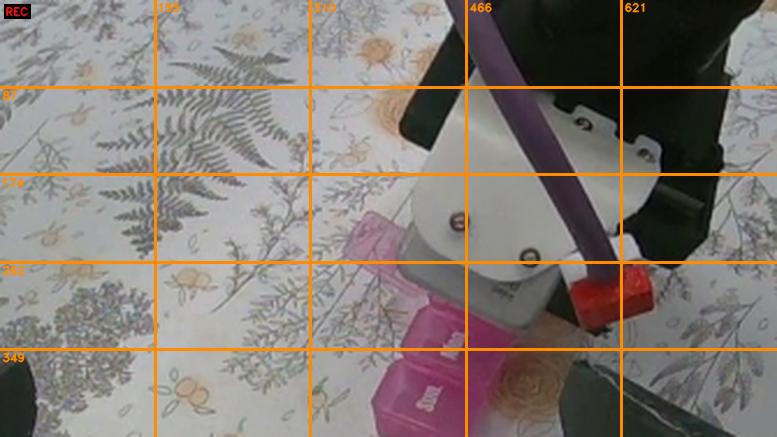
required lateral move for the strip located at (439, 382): right
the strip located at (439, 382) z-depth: 14 inches
